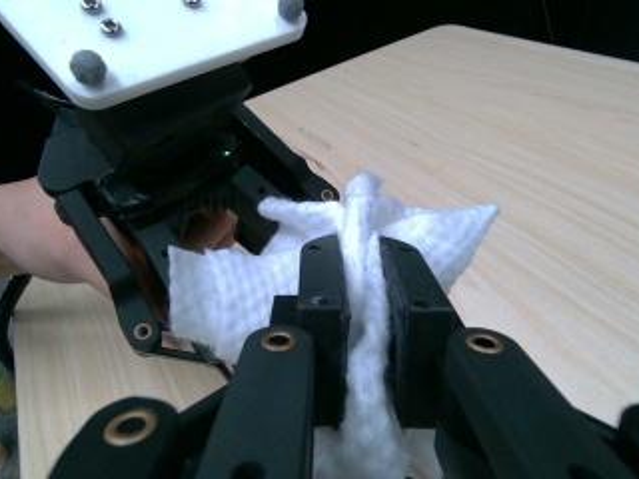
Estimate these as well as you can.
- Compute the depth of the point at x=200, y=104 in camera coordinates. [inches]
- Depth: 4.6 inches.
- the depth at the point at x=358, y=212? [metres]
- Close to 0.108 metres.
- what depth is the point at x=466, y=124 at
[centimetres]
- It's about 40.3 centimetres away.
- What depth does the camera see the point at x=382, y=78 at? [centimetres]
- I'd estimate 51.1 centimetres.
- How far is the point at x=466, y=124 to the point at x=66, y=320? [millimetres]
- Roughly 364 millimetres in a straight line.
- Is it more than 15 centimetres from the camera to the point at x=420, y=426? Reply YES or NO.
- NO
